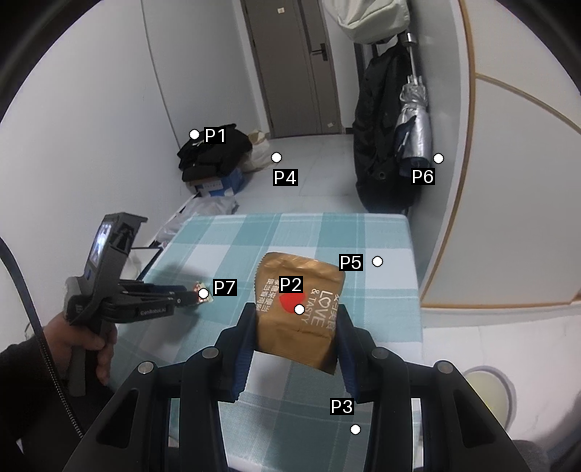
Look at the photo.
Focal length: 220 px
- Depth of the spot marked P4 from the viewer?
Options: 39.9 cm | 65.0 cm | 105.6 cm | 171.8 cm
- 171.8 cm
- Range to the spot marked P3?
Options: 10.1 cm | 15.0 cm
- 15.0 cm
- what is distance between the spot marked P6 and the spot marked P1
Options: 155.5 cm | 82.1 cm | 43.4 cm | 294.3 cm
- 155.5 cm
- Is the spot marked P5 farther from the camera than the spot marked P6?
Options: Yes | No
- No
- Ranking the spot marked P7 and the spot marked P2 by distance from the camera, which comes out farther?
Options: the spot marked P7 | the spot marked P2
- the spot marked P7
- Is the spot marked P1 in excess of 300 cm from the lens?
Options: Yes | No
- No
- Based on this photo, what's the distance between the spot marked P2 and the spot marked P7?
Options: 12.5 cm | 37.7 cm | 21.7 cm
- 21.7 cm
